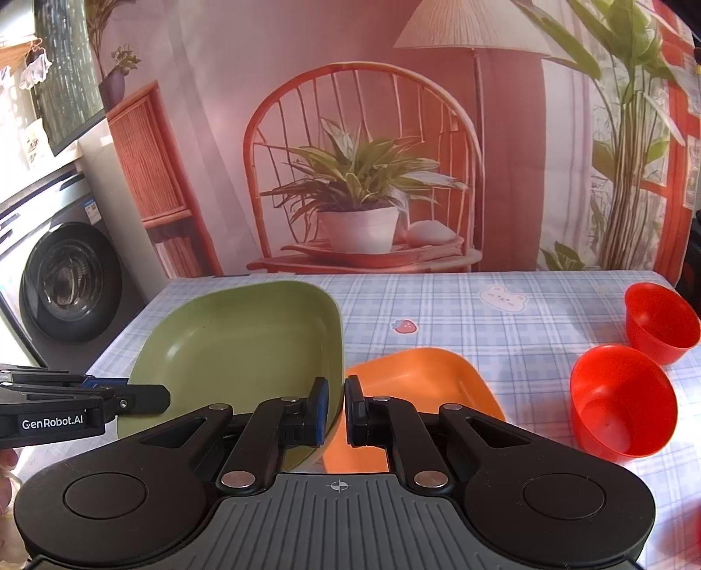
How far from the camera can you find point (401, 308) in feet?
1.388

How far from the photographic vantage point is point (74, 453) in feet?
0.970

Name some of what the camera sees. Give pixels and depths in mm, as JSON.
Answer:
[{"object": "large green plate", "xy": [246, 346], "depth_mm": 203}, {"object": "orange plate", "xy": [420, 376], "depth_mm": 308}, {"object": "washing machine", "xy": [65, 280], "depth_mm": 1073}]

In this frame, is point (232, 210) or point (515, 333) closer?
point (515, 333)

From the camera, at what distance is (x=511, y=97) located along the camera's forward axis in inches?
14.62

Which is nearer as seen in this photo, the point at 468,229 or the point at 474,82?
the point at 474,82

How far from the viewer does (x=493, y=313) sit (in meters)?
0.376

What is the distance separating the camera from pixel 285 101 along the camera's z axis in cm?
46.0

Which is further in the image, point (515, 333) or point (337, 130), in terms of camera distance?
point (337, 130)

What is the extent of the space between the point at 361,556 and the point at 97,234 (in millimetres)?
1539

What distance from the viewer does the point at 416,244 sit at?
1.893 ft

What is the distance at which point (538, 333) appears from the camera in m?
0.328

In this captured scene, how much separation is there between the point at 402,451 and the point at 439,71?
20.10 inches

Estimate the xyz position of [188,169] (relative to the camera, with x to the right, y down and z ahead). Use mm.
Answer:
(-297, -274, 575)

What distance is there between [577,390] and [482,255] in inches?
15.12

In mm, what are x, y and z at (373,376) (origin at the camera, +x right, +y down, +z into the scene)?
(36, 68, 309)

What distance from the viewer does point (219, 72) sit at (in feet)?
1.444

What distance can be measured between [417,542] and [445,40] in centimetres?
54.1
